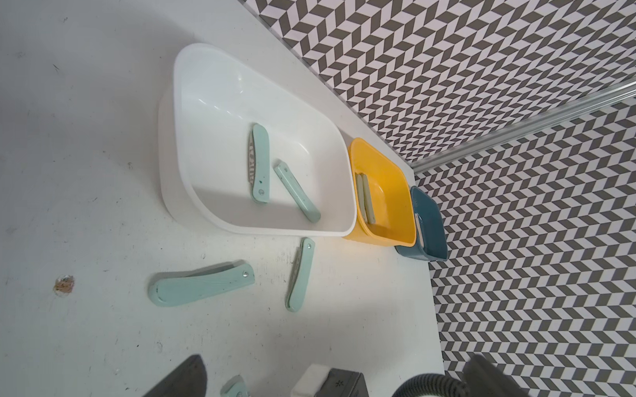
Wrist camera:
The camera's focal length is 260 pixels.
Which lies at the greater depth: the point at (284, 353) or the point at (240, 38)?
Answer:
the point at (240, 38)
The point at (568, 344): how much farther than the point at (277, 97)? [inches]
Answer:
11.2 inches
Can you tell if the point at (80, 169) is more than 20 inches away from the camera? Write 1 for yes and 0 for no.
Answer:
0
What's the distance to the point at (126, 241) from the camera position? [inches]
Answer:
8.5 inches
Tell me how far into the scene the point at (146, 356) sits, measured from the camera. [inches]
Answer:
8.1 inches
